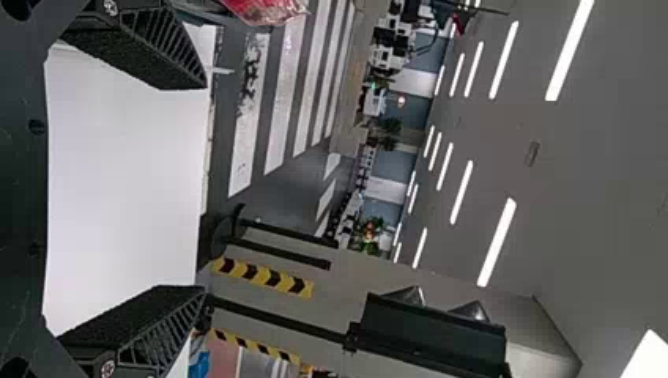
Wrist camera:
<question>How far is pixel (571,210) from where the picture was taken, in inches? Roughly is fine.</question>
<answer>Around 111 in.</answer>
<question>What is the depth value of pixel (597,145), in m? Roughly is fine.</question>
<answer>2.70 m.</answer>
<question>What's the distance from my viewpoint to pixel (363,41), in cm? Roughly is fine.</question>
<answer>Around 683 cm.</answer>
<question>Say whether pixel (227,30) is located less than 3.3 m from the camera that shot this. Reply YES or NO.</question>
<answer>YES</answer>
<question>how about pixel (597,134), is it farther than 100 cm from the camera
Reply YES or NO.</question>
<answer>YES</answer>
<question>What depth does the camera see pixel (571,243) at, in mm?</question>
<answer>Somewhere near 2722 mm.</answer>
